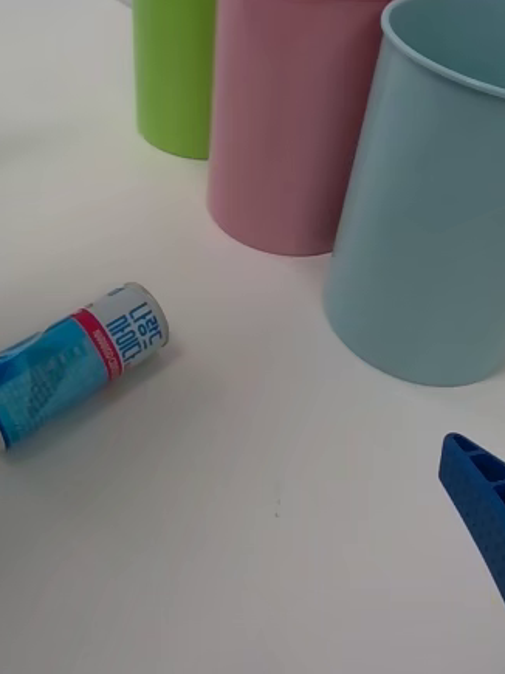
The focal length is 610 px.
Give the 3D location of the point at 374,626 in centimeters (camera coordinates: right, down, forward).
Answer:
(6.4, 15.2, 33.8)

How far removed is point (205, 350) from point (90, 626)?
19.7 cm

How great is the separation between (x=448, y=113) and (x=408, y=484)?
0.224 metres

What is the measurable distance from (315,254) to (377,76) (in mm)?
197

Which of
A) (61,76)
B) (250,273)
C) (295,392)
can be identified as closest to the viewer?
(295,392)

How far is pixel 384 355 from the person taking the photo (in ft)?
1.456

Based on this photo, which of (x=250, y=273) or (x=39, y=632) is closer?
(x=39, y=632)

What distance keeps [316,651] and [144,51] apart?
0.527m

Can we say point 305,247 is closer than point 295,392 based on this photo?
No

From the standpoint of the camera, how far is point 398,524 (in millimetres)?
378

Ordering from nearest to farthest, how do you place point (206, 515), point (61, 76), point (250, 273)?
1. point (206, 515)
2. point (250, 273)
3. point (61, 76)

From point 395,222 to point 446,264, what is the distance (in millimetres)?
39

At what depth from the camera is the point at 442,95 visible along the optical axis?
1.004ft

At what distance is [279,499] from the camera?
0.380 metres

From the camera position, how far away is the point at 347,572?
35.5 centimetres

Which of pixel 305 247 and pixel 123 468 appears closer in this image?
pixel 123 468

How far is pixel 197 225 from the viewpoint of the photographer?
548 mm

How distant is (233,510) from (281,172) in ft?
0.848

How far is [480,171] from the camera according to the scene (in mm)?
320

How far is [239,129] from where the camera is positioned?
0.471 meters

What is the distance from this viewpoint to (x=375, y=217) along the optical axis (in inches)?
15.26

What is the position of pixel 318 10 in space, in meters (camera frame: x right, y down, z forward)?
(0.043, -0.213, 0.382)

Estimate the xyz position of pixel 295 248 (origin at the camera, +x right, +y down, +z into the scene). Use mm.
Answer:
(37, -77, 529)
